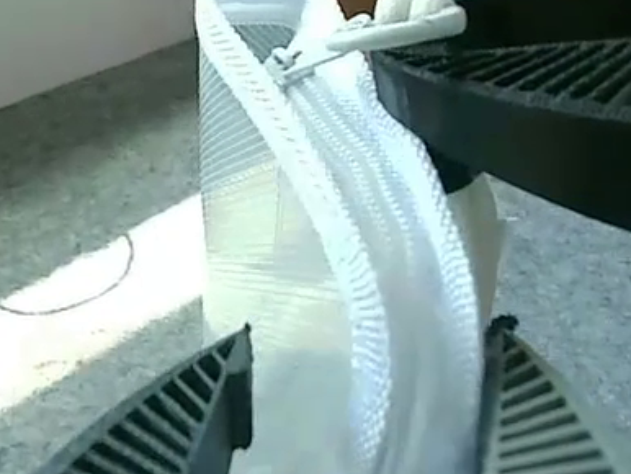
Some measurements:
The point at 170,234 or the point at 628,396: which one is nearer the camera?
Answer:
The point at 628,396
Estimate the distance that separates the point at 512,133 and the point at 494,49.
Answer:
3.2 cm
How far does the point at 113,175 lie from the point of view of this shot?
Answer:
47.8 cm
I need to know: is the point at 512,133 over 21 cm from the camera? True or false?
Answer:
False
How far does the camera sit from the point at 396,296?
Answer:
12.4 cm
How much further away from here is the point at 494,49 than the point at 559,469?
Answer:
4.1 cm
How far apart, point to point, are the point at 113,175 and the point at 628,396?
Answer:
32.5 cm
